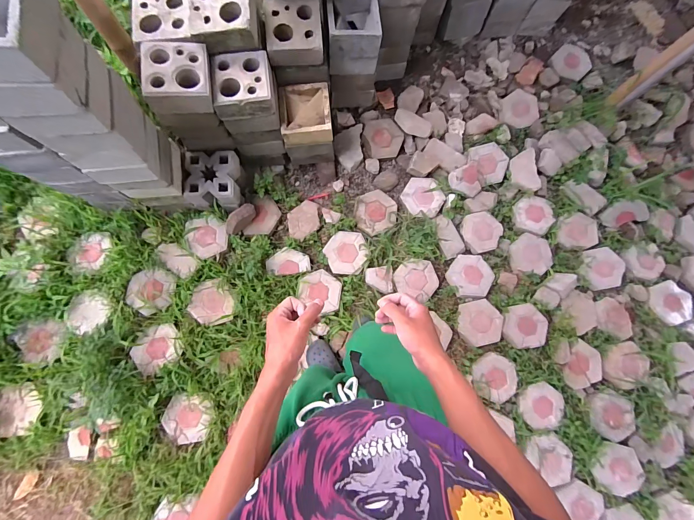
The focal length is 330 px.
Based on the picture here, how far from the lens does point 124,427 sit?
1199 mm

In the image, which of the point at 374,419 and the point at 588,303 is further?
the point at 588,303

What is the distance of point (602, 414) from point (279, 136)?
184.4 centimetres

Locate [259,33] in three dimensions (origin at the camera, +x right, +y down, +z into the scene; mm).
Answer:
(-302, -785, 1135)

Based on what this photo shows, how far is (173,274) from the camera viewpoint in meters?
1.431

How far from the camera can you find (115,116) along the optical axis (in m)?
0.905

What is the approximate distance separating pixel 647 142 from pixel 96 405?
2.720m

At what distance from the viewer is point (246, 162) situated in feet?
4.883

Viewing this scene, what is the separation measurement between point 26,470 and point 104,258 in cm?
81.1

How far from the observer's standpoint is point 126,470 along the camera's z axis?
1.209 meters

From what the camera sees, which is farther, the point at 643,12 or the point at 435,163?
the point at 643,12

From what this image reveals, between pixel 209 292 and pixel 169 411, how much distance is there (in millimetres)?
482

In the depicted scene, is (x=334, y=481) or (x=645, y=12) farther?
(x=645, y=12)

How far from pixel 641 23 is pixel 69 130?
2673mm

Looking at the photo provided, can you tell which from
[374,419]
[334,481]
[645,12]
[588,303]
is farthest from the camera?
[645,12]

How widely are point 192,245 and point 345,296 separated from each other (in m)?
0.713

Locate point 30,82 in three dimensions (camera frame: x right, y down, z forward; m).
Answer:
(-0.663, -0.372, 0.686)

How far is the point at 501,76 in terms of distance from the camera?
5.633ft

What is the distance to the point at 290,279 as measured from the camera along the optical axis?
1.459 m

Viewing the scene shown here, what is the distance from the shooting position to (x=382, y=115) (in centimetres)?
164.7

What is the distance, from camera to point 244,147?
1.361 m

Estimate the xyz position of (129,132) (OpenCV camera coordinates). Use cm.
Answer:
(-64.5, -37.8, 96.9)

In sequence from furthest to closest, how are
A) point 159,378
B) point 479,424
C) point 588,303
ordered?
point 588,303
point 159,378
point 479,424
